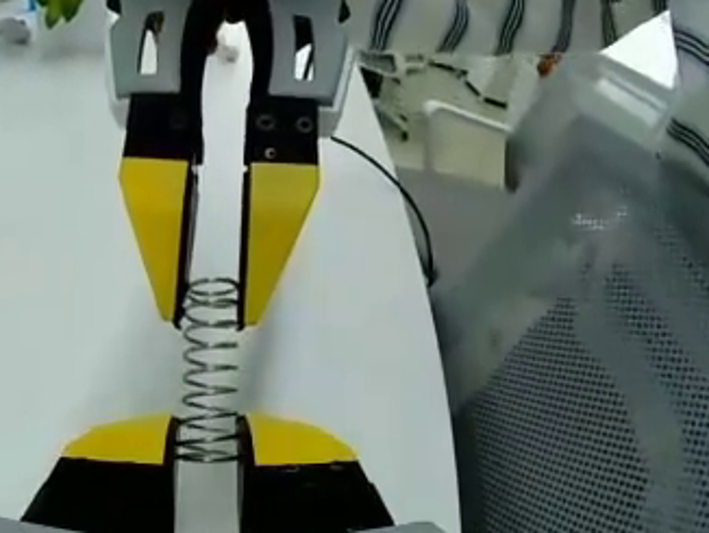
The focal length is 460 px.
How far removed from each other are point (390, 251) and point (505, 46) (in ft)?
0.59

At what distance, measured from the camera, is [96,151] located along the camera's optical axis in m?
0.37

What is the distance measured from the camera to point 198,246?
307 millimetres

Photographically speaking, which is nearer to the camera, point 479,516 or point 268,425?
point 268,425

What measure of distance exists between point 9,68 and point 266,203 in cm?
68.3

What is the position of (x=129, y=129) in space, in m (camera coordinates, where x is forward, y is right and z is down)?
(0.117, -0.064, -0.040)

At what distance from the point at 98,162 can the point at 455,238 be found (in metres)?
0.82

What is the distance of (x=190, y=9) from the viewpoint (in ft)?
0.42

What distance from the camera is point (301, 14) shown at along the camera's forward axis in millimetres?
138

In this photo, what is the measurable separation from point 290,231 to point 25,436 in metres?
0.16

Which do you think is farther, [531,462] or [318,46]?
[531,462]

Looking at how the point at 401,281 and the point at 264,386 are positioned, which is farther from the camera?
the point at 401,281

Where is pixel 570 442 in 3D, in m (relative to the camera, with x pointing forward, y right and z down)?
(0.215, 0.121, 0.094)

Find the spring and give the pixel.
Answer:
(209, 355)

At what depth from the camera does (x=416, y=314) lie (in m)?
0.32

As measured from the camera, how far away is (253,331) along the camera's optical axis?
0.26m

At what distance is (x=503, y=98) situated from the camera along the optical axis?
424.4cm

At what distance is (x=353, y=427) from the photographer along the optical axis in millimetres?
230
